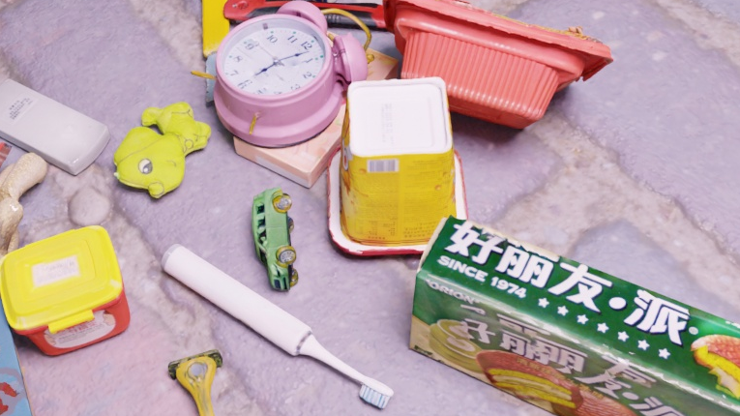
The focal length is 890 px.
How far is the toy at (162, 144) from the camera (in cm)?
81.1
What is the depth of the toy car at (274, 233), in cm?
73.8
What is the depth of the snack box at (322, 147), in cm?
82.3
